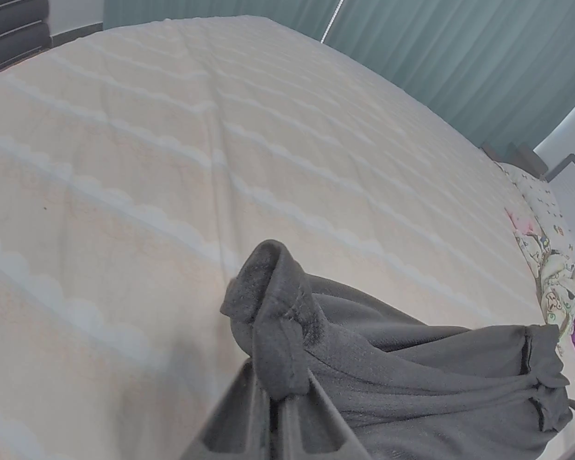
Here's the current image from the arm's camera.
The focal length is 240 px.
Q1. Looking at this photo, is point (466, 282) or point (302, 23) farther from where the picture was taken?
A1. point (302, 23)

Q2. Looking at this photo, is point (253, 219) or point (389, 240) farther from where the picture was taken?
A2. point (389, 240)

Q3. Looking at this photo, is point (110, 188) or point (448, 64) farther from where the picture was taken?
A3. point (448, 64)

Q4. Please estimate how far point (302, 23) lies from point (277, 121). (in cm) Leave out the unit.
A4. 137.8

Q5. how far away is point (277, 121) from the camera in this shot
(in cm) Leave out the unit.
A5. 28.6

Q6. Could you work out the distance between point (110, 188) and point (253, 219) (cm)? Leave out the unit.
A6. 10.8

